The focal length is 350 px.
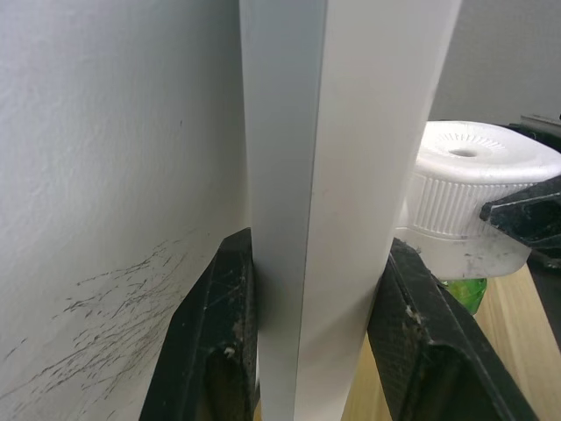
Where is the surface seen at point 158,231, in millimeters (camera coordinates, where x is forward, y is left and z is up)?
(95, 33, -7)

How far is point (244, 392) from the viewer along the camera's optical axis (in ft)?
0.210

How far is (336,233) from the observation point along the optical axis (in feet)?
0.205

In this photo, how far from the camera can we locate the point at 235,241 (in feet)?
0.270

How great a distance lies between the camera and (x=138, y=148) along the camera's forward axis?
0.079 metres

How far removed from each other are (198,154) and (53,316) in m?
0.052

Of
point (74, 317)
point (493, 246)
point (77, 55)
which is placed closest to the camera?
point (77, 55)

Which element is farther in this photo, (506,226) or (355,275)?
(506,226)

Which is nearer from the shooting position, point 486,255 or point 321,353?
point 321,353

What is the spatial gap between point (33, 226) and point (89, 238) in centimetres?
1.3

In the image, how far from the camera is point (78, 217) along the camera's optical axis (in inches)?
2.83

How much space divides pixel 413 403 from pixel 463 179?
2.63 inches

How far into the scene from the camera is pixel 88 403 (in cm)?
9.6

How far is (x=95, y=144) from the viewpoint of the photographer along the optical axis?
0.069 m

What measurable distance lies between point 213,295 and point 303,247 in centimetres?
2.0

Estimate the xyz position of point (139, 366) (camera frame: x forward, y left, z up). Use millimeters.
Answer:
(113, 45, -52)

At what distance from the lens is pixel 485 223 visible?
0.343 feet
